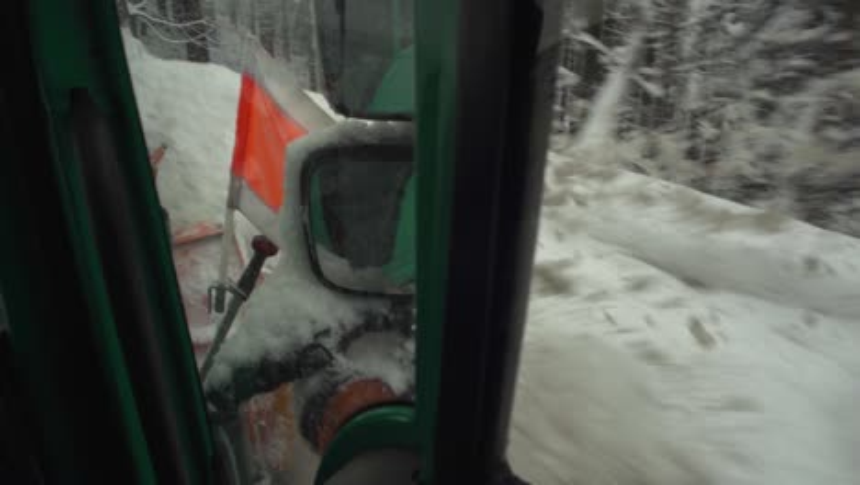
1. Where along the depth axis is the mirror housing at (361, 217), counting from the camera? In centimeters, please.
157.0
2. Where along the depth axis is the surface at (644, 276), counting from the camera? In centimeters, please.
134.4
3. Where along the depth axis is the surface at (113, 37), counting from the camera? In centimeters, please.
149.7
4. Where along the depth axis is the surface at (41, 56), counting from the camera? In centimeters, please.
145.3
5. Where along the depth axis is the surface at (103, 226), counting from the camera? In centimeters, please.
157.5
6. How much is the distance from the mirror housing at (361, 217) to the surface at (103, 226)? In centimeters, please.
39.7
